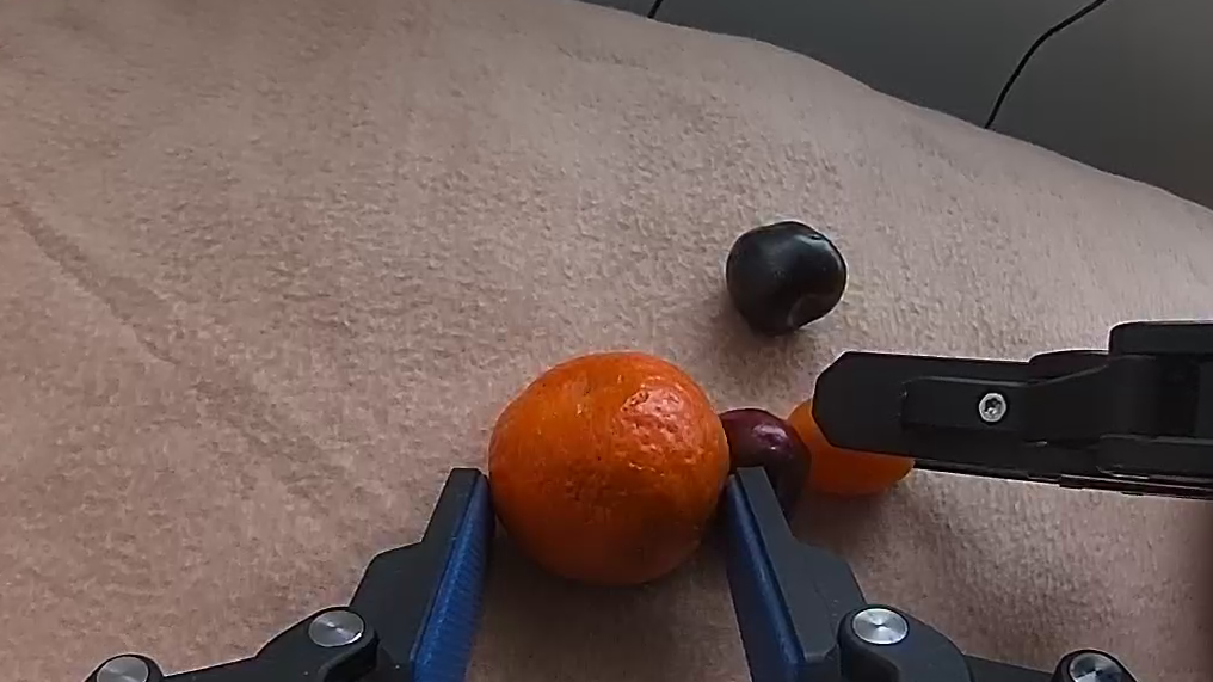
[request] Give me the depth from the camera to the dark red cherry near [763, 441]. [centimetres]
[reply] It's about 14 cm away.
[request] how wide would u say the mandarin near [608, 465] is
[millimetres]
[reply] roughly 40 mm
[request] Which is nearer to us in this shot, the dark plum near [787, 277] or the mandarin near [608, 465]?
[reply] The mandarin.
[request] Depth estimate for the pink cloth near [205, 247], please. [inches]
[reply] Roughly 6 in.
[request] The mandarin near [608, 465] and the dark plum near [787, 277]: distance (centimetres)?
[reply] About 7 cm.
